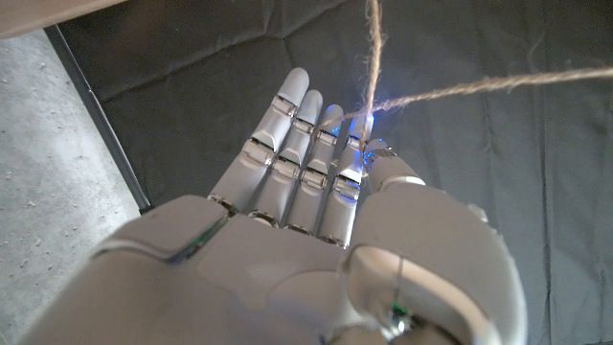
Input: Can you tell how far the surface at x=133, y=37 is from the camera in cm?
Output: Around 37.6 centimetres.
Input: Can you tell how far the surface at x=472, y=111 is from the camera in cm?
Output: Around 37.1 centimetres.
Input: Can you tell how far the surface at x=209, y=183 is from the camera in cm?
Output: Around 44.2 centimetres.
